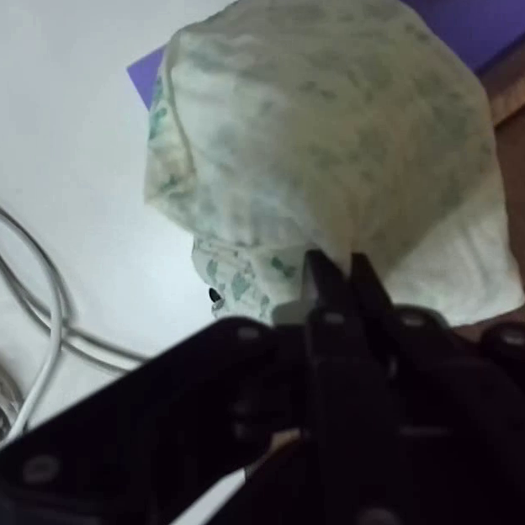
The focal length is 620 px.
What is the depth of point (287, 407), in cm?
12.5
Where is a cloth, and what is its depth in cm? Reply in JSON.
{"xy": [323, 130], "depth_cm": 16.0}
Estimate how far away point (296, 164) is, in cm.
16.0
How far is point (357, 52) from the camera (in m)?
0.166
